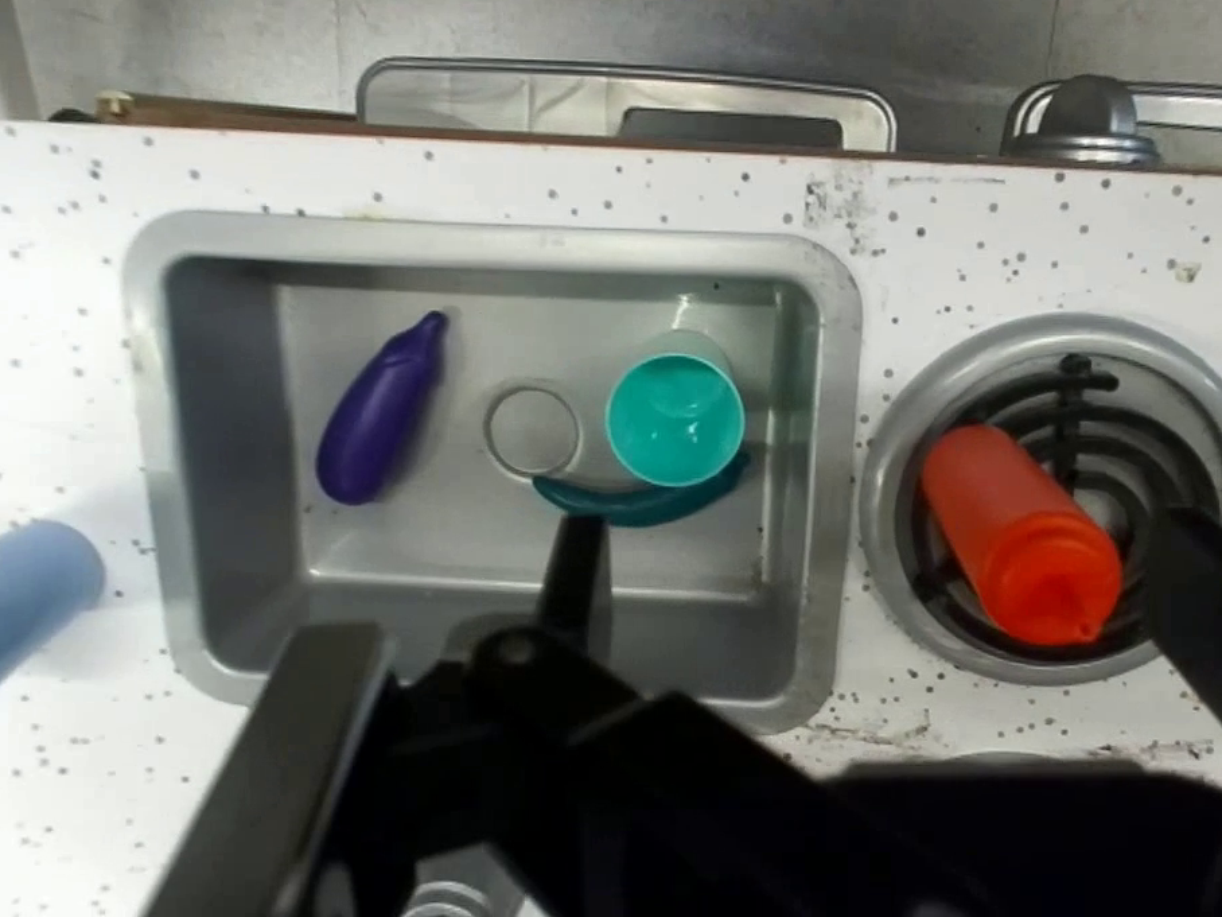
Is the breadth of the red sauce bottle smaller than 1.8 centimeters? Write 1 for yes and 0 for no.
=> 0
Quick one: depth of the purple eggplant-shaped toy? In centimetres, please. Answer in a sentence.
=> Its depth is about 40.4 centimeters.
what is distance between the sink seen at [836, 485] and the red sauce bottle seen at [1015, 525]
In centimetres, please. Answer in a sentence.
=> It comes to 9.8 centimeters.
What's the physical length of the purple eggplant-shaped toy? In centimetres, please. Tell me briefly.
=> Approximately 8.4 centimeters.
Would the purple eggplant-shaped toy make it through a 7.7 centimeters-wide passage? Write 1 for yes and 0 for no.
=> 1
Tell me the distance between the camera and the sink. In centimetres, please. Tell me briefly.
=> 34.7 centimeters, roughly.
